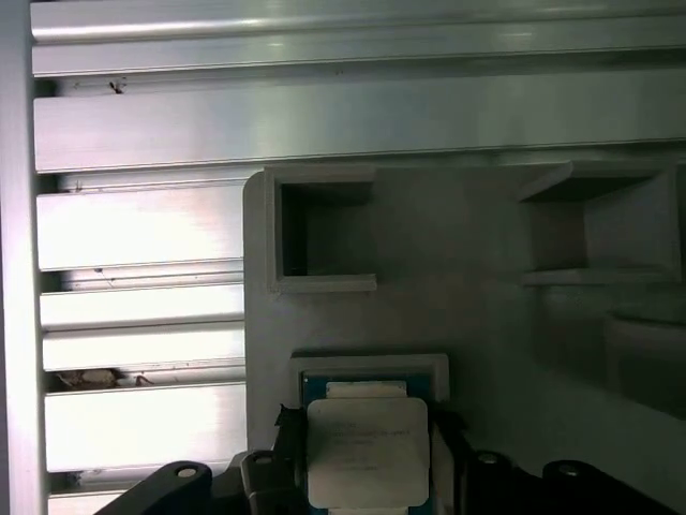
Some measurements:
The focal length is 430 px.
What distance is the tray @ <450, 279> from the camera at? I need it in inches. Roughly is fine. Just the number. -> 7
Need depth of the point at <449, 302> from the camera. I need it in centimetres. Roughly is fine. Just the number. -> 17
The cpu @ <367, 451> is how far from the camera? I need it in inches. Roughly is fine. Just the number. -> 6
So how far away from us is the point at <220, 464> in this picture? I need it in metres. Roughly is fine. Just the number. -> 0.17
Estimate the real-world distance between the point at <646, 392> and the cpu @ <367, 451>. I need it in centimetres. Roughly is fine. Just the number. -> 10
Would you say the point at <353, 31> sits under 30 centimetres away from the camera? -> Yes
